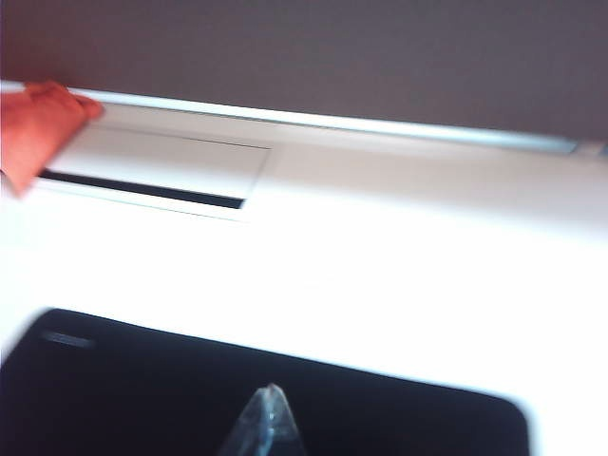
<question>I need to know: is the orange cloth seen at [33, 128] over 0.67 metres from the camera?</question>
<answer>No.</answer>
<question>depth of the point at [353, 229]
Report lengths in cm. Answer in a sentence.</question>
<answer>Relative to the camera, the point at [353, 229] sits at a depth of 38.7 centimetres.</answer>
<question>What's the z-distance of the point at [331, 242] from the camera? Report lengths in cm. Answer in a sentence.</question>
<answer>In this image, the depth of the point at [331, 242] is roughly 37.8 centimetres.</answer>
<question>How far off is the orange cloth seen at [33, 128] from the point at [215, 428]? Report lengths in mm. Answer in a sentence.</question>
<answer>distance from the point at [215, 428] to the orange cloth seen at [33, 128] is roughly 376 millimetres</answer>
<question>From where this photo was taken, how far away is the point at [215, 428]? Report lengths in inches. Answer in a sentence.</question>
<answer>The distance from the camera to the point at [215, 428] is 10.8 inches.</answer>
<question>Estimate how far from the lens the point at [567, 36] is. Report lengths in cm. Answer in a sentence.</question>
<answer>Measured from the camera, the point at [567, 36] is 35.5 centimetres away.</answer>
